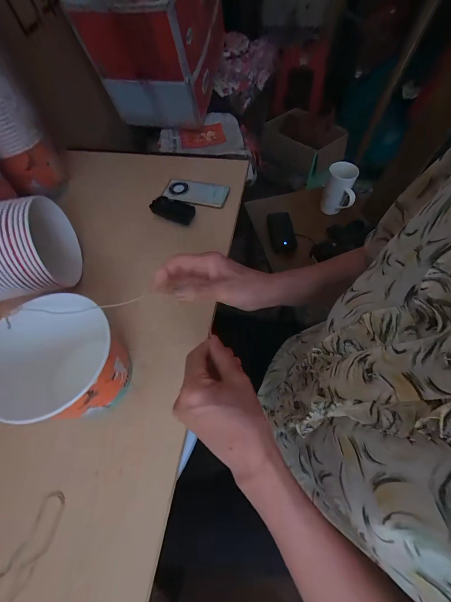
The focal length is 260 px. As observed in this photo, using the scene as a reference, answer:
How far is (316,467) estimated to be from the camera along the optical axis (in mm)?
252

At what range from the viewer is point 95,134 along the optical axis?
1136mm

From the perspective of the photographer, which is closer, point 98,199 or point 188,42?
point 98,199

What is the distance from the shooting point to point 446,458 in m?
0.14

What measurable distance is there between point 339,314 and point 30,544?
480mm

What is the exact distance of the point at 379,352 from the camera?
0.21 meters

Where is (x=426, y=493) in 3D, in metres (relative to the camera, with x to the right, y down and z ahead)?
(0.113, 0.108, 0.145)

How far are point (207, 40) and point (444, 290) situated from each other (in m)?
1.73

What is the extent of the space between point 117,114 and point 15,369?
113.1cm

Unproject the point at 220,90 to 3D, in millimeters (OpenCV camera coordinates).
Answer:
(-24, -968, 1189)

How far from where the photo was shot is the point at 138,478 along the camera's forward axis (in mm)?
372

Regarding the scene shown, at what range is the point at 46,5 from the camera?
67.3 centimetres

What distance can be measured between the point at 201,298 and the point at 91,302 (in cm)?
16.2

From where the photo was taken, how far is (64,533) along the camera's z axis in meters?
0.34

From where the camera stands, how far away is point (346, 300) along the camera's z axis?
278mm

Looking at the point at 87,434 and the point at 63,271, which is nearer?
the point at 87,434

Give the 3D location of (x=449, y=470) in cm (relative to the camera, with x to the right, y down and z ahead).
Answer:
(12.2, 9.3, 14.1)

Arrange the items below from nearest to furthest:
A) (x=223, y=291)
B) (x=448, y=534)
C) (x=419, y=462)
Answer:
(x=448, y=534) < (x=419, y=462) < (x=223, y=291)

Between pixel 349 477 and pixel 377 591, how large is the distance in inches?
3.08

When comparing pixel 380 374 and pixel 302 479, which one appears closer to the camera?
pixel 380 374

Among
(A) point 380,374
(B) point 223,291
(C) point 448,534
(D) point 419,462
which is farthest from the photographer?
(B) point 223,291

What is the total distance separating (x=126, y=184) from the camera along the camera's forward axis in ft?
2.60

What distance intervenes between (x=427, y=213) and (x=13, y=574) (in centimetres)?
61.5
